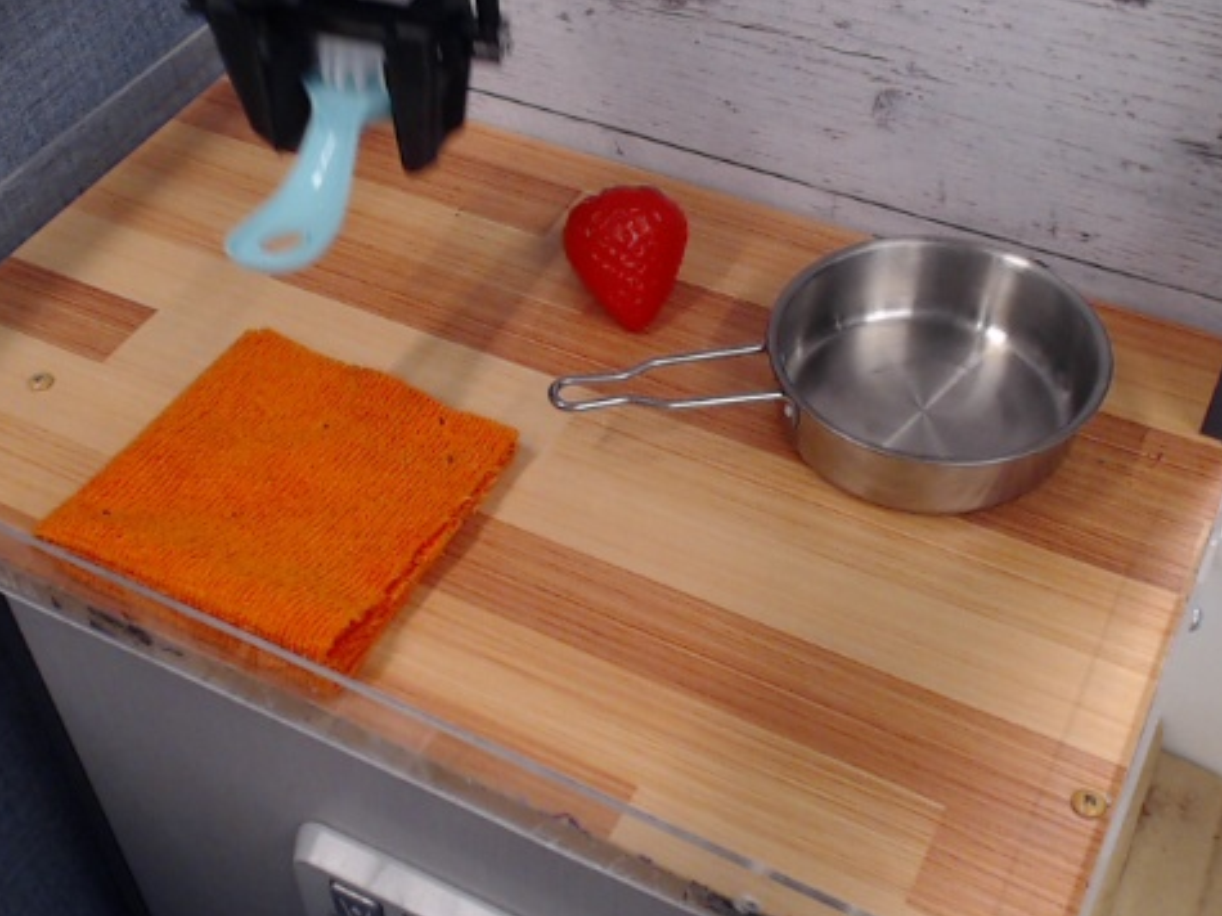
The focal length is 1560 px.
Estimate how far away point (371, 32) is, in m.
0.440
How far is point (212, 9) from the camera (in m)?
0.443
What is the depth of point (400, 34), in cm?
42.6
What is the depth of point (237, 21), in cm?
44.3
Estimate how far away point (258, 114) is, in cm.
46.6
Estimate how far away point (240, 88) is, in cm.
46.1
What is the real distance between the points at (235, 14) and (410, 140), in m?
0.060
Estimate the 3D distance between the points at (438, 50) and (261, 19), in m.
0.055
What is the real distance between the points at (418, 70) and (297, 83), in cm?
6.1
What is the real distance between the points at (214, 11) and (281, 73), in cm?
3.0
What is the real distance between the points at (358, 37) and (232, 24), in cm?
3.6
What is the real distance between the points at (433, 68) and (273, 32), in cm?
5.8
